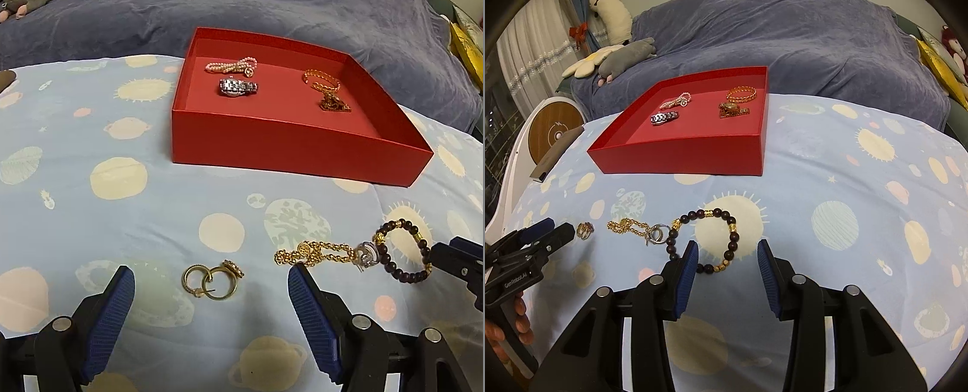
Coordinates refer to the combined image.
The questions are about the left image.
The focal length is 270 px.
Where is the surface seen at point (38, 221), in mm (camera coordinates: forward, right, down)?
(148, -142, 17)

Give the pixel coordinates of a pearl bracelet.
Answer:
(232, 66)

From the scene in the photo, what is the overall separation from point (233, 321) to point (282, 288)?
1.44 inches

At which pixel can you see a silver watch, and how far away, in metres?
[238, 86], 0.289 metres

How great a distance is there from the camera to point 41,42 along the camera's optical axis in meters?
0.58

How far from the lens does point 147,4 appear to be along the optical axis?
633 millimetres

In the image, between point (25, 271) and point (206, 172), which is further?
point (206, 172)

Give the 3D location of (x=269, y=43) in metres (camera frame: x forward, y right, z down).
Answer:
(0.348, 0.046, -0.225)

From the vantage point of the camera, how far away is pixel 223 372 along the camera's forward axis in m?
0.12

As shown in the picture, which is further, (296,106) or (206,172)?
(296,106)

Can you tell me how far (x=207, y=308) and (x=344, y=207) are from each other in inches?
5.41

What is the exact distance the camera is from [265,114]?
0.911 ft

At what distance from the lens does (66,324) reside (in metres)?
0.06

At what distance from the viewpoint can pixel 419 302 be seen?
0.16 m

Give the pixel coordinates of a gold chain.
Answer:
[317,254]

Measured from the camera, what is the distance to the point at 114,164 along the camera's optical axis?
195 millimetres

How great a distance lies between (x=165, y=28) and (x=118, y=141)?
0.62m

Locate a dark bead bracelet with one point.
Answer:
(405, 255)

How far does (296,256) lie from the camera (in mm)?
173

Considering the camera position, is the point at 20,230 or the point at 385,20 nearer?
the point at 20,230

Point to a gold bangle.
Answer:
(323, 76)

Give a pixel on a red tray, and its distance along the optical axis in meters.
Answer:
(289,146), 0.200 meters

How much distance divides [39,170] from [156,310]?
0.506 ft
